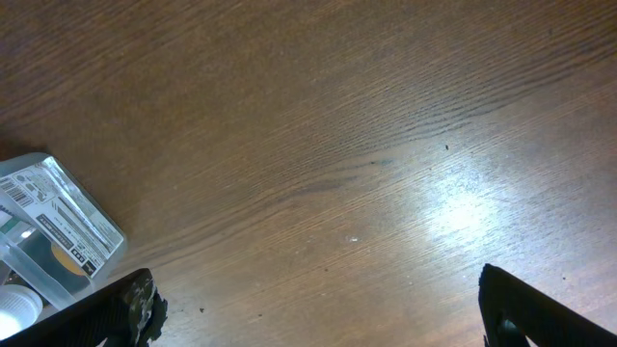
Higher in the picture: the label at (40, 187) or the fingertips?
the label at (40, 187)

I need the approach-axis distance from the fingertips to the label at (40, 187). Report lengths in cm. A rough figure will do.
13

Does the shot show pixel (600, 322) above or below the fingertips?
below

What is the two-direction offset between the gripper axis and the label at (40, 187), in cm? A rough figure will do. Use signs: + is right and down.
[-20, 3]

